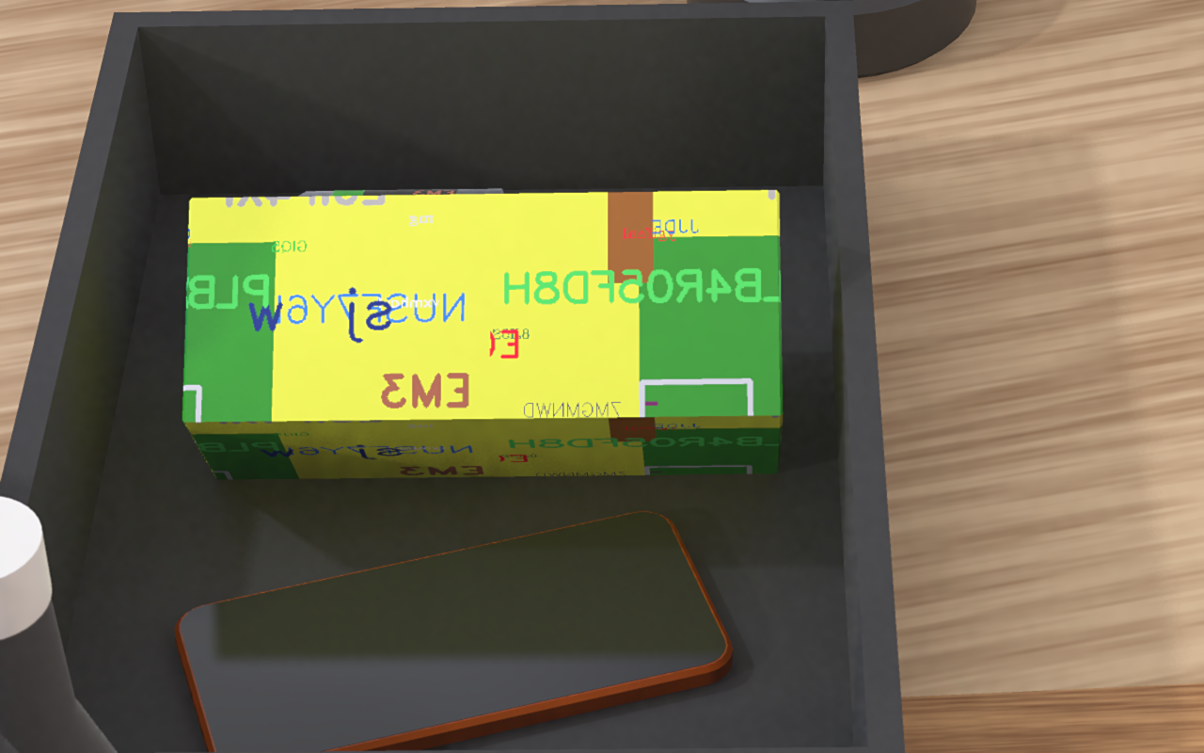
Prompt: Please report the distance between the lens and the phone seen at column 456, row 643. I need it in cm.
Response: 104.8 cm

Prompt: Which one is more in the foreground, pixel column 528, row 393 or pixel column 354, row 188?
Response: pixel column 528, row 393

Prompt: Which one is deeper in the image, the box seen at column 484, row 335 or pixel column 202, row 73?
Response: pixel column 202, row 73

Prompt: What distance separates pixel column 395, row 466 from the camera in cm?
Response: 110.9 cm

